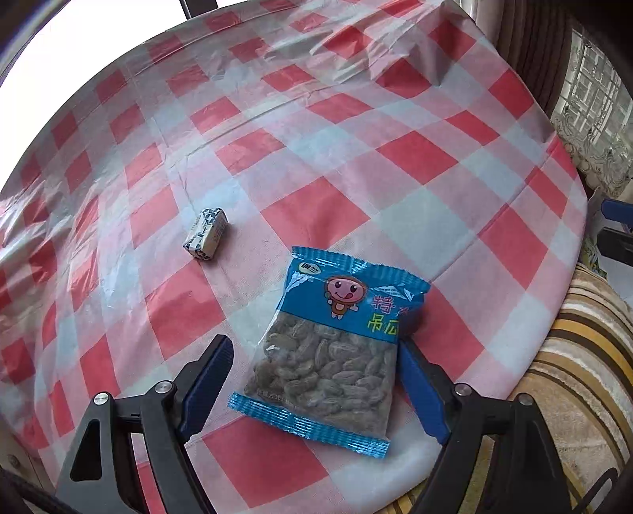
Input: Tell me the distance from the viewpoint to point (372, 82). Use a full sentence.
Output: Point (372, 82) lies at roughly 0.241 m from the camera.
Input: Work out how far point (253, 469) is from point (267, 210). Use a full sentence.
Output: The actual distance between point (253, 469) and point (267, 210) is close to 0.172 m.
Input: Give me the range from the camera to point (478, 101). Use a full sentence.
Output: The estimated depth of point (478, 101) from the camera is 0.199 m.
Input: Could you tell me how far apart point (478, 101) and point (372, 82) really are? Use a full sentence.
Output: The segment joining point (478, 101) and point (372, 82) has a length of 0.143 m.
